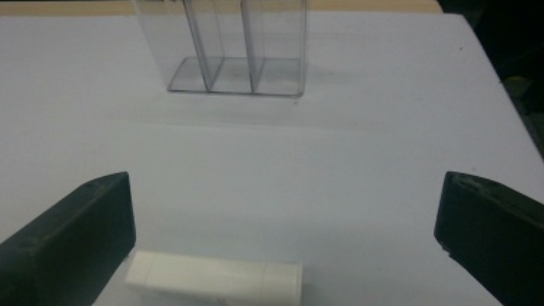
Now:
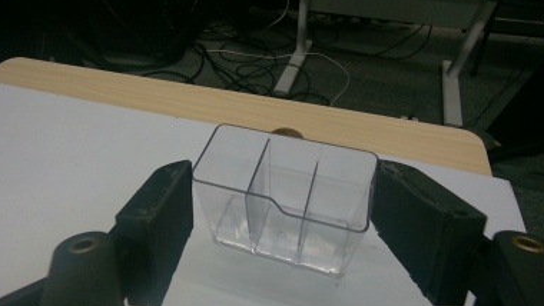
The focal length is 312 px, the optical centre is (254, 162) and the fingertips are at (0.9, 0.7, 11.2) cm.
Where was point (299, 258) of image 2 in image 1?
[255, 88]
